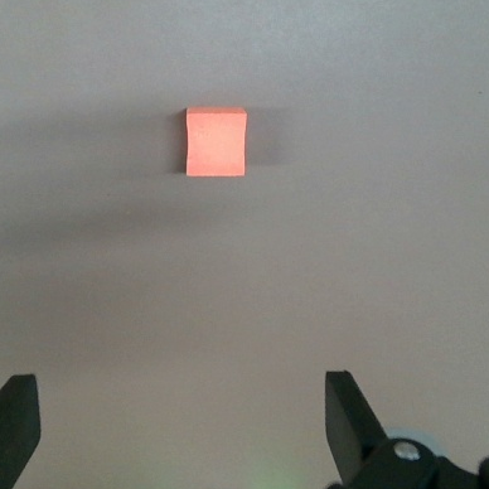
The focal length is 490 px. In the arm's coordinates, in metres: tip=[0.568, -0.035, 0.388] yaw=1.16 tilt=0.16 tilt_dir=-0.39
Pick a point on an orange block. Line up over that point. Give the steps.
Orange block: pixel (216, 130)
Spot straight below the gripper: (199, 167)
Gap right in the image ≈ 0.018 m
Gap up in the image ≈ 0.037 m
Image right, in the arm's axes = (cos(yaw), sin(yaw)) = (cos(1.16), sin(1.16)) = (0.399, 0.917)
Image up, in the arm's axes = (-sin(yaw), cos(yaw)) = (-0.917, 0.399)
Move = gap right × image right + gap up × image up = 0.018 × (0.399, 0.917) + 0.037 × (-0.917, 0.399) = (-0.027, 0.031) m
Goal = tip + move = (0.568, -0.035) + (-0.027, 0.031) = (0.541, -0.004) m
Length of the move = √((-0.027)² + 0.031²) = 0.041 m
Lined up to begin with (within 0.02 m)? 0.041 ≥ 0.02, so no
